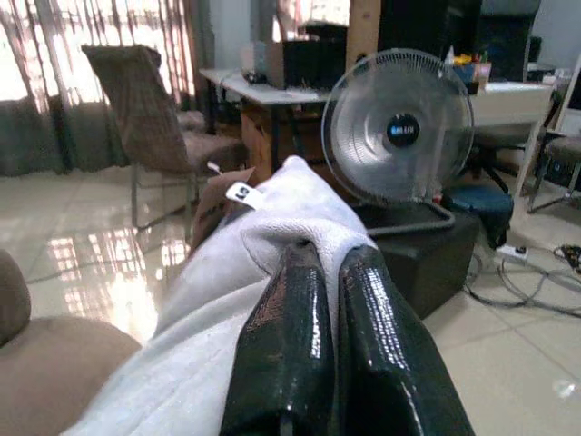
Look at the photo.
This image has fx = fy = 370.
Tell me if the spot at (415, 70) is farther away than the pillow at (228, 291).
Yes.
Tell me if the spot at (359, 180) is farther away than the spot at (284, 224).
Yes.
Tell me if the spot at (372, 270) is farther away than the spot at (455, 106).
No.
